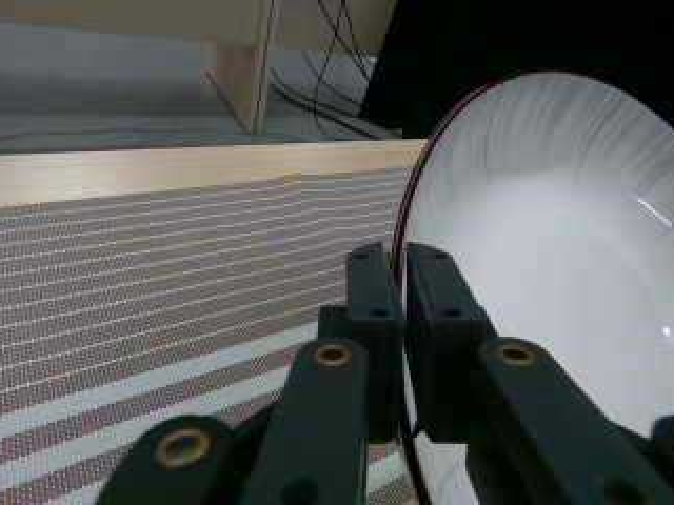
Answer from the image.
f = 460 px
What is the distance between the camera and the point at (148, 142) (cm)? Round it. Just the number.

158

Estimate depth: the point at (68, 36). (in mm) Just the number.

2016

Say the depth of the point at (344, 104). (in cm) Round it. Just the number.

204

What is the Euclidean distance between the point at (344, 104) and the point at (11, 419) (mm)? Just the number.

1977

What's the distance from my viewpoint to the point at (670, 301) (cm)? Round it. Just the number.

18

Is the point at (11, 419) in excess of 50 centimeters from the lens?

No.

